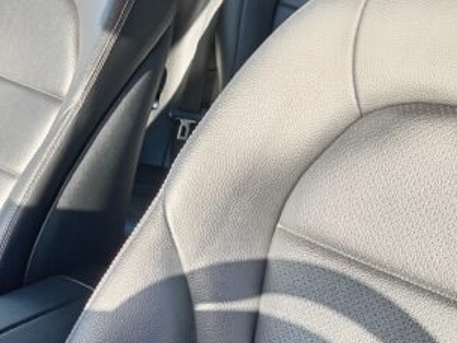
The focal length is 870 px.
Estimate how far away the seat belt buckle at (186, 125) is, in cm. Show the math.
Edge pixels: (182, 110), (182, 144)
Real span ≈ 6.9 cm
Span in the image = 144 - 110 = 34 px
Depth = focal length × real span / span in the image = 870 × 6.9 / 34 = 176.6 cm
